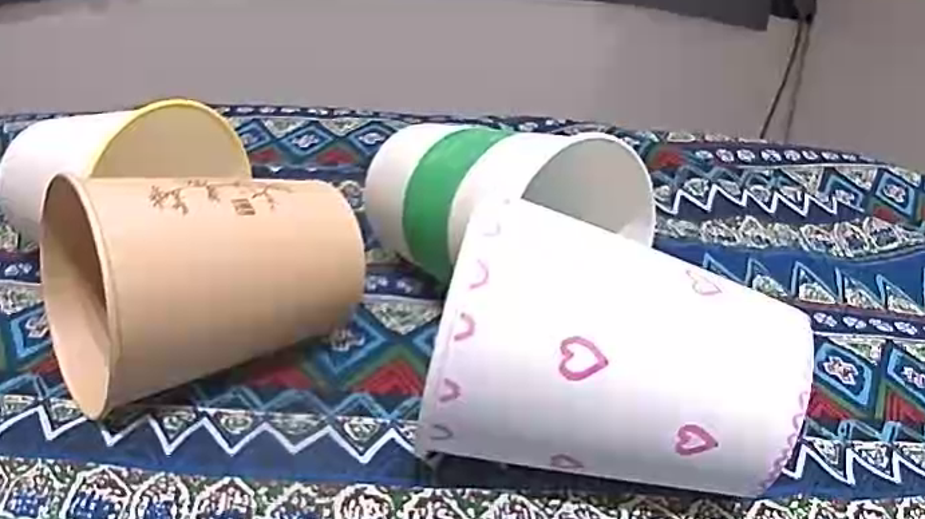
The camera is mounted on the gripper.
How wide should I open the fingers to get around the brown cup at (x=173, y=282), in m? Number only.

0.056

